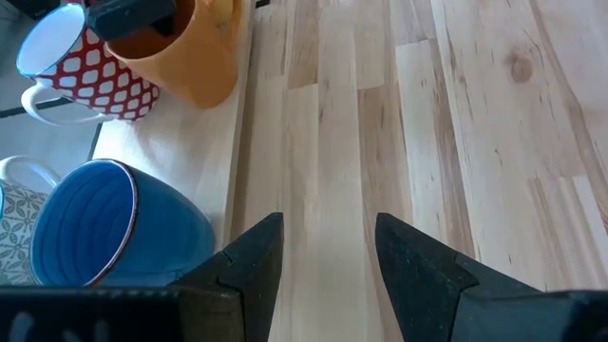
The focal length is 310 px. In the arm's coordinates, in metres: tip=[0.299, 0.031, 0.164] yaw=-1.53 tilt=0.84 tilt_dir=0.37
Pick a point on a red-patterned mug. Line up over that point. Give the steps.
Red-patterned mug: at (64, 58)
Where the gripper would land: (390, 278)
Offset right in the picture: about -0.240 m
Offset up in the picture: about 0.175 m
Picture right, in the arm's axes = (cos(yaw), sin(yaw)) = (cos(-1.53), sin(-1.53)) = (0.041, -0.999)
Picture up, in the arm's axes = (-sin(yaw), cos(yaw)) = (0.999, 0.041)
Move = offset right * picture right + offset up * picture up = -0.240 * (0.041, -0.999) + 0.175 * (0.999, 0.041) = (0.165, 0.247) m
Target = tip + move = (0.299, 0.031) + (0.165, 0.247) = (0.464, 0.278) m
Distance to move = sqrt(0.165^2 + 0.247^2) = 0.297 m
Lined up to begin with (within 0.02 m)? 0.297 >= 0.02, so no
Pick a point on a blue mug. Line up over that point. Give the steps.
Blue mug: at (140, 227)
Where the gripper would land: (390, 278)
Offset right in the picture: about -0.125 m
Offset up in the picture: about 0.018 m
Picture right, in the arm's axes = (cos(yaw), sin(yaw)) = (cos(-1.53), sin(-1.53)) = (0.041, -0.999)
Picture up, in the arm's axes = (-sin(yaw), cos(yaw)) = (0.999, 0.041)
Move = offset right * picture right + offset up * picture up = -0.125 * (0.041, -0.999) + 0.018 * (0.999, 0.041) = (0.013, 0.126) m
Target = tip + move = (0.299, 0.031) + (0.013, 0.126) = (0.312, 0.157) m
Distance to move = sqrt(0.013^2 + 0.126^2) = 0.127 m
Lined up to begin with (within 0.02 m)? 0.127 >= 0.02, so no
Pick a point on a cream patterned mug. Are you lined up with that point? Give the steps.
Cream patterned mug: at (22, 200)
Where the gripper would land: (390, 278)
Offset right in the picture: about -0.250 m
Offset up in the picture: about 0.050 m
Picture right, in the arm's axes = (cos(yaw), sin(yaw)) = (cos(-1.53), sin(-1.53)) = (0.041, -0.999)
Picture up, in the arm's axes = (-sin(yaw), cos(yaw)) = (0.999, 0.041)
Move = offset right * picture right + offset up * picture up = -0.250 * (0.041, -0.999) + 0.050 * (0.999, 0.041) = (0.040, 0.252) m
Target = tip + move = (0.299, 0.031) + (0.040, 0.252) = (0.339, 0.283) m
Distance to move = sqrt(0.040^2 + 0.252^2) = 0.255 m
Lined up (within 0.02 m)? 0.255 >= 0.02, so no
